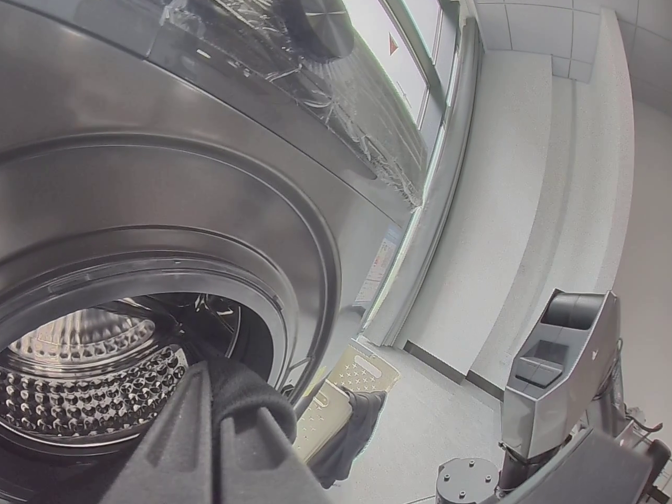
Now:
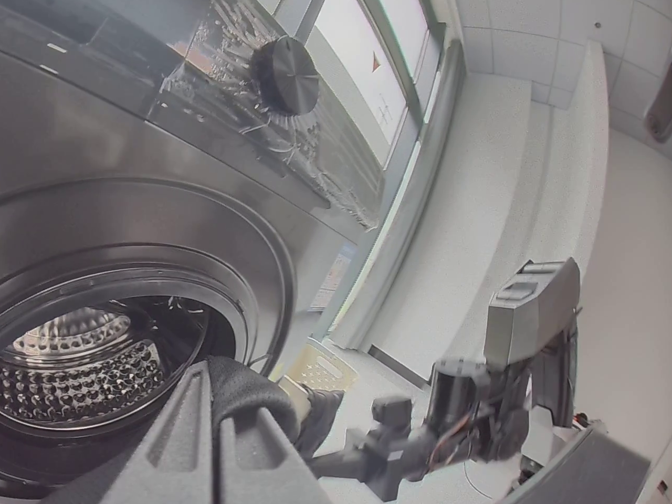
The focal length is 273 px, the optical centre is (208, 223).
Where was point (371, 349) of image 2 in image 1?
[407, 345]
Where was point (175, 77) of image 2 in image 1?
[179, 6]
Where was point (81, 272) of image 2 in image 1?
[76, 264]
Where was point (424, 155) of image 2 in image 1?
[450, 139]
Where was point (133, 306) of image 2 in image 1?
[157, 308]
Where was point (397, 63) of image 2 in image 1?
[414, 44]
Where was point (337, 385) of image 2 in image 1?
[377, 386]
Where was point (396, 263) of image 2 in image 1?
[428, 253]
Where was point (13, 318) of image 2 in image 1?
out of view
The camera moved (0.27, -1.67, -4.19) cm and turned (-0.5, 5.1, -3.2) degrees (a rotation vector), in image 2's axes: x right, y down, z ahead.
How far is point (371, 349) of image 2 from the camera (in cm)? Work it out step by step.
In image 1: (407, 345)
Lens distortion: too large to triangulate
Depth: about 199.1 cm
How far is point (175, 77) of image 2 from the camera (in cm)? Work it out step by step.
In image 1: (179, 6)
Lens distortion: too large to triangulate
Depth: about 14.2 cm
